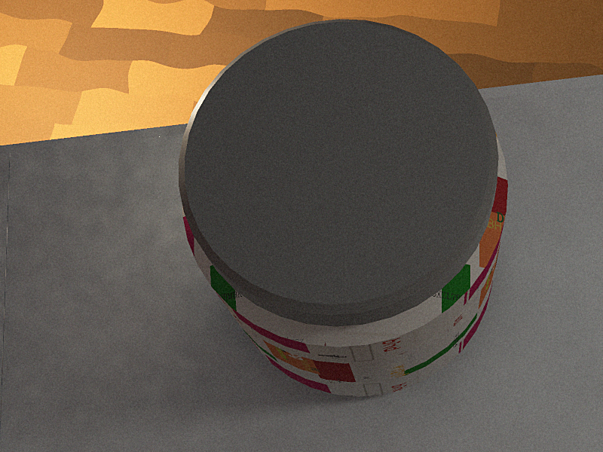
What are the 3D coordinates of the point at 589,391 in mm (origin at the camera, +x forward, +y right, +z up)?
(310, 89, -51)

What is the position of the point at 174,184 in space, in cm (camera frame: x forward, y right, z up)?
(35.1, -4.4, 1.5)

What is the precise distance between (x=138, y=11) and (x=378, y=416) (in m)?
0.678

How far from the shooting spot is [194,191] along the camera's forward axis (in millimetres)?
245

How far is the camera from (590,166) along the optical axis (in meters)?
0.335

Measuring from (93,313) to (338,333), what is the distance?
0.400 ft

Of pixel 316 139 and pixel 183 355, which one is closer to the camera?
pixel 316 139

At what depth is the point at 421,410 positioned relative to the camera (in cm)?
31.5

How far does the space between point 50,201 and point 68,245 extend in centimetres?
1.9

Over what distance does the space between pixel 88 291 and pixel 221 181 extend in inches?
4.54

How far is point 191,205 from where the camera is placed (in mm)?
244

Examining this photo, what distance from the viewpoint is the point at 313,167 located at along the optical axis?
24.3 centimetres

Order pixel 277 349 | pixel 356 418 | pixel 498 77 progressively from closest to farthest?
pixel 277 349
pixel 356 418
pixel 498 77

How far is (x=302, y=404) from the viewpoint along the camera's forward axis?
32.0 centimetres

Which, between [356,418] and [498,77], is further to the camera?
[498,77]

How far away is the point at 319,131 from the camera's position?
0.246m

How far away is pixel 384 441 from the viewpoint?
313 mm

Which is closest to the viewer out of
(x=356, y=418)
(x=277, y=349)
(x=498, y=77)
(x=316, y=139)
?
(x=316, y=139)

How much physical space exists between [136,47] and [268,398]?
0.639 m

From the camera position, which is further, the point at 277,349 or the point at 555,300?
the point at 555,300

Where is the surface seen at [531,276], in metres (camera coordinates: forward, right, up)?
(0.325, 0.074, -0.016)

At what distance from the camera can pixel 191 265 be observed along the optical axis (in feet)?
1.116
